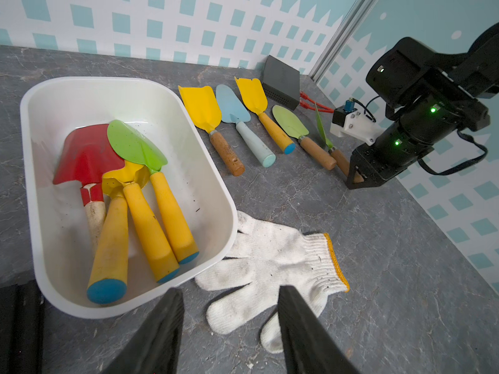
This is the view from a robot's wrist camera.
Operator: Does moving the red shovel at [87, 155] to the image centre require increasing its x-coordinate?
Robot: Yes.
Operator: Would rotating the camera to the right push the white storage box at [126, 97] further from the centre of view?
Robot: Yes.
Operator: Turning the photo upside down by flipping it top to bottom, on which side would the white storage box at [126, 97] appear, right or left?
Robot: Left.
